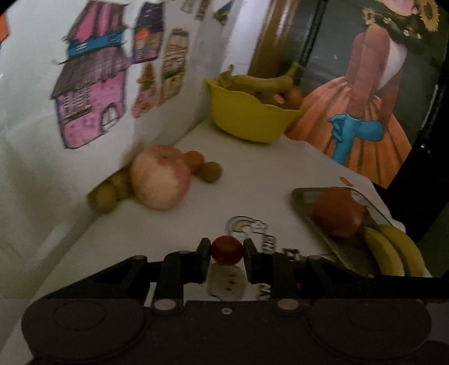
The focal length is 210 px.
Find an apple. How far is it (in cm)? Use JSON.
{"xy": [161, 177], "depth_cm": 18.2}
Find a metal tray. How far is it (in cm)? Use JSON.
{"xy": [337, 253], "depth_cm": 21.4}
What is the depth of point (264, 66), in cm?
47.2
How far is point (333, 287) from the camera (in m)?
0.066
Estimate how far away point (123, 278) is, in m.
0.073
